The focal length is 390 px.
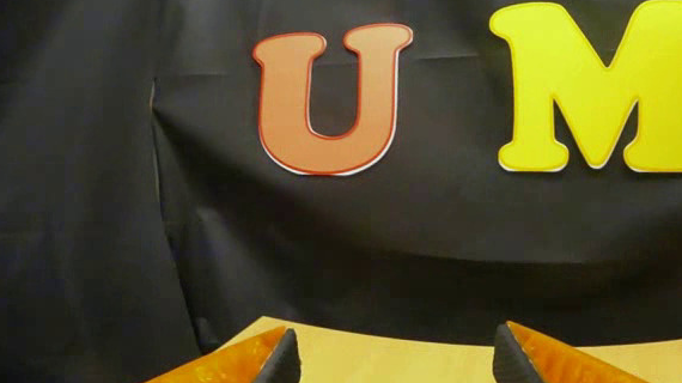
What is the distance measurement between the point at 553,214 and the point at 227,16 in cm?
70.8

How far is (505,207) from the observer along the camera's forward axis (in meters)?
0.501

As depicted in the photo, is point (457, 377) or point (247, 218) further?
point (247, 218)

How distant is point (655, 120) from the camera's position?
366mm

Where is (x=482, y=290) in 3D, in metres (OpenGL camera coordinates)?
(0.212, -0.178, -0.547)

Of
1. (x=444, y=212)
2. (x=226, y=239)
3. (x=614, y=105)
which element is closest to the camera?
(x=614, y=105)

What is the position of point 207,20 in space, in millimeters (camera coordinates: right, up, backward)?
(-295, 382, -688)

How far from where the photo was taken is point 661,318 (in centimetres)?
41.9

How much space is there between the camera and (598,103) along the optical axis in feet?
1.325

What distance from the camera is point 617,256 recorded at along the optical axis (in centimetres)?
43.3

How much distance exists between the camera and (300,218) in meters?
0.655

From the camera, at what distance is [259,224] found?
704mm

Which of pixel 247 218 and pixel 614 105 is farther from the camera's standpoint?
pixel 247 218

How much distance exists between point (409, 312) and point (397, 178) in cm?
26.1

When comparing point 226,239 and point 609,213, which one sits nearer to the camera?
point 609,213

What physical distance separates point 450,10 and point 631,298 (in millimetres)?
576

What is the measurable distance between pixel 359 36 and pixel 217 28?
1.054 ft

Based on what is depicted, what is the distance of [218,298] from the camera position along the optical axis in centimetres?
80.9

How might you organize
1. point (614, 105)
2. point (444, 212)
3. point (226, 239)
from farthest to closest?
1. point (226, 239)
2. point (444, 212)
3. point (614, 105)

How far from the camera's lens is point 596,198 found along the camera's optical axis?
435 mm

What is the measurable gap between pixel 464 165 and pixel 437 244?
0.143m

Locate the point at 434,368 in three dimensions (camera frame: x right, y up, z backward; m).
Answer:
(0.121, -0.294, -0.492)

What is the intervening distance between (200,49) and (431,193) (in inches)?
22.16
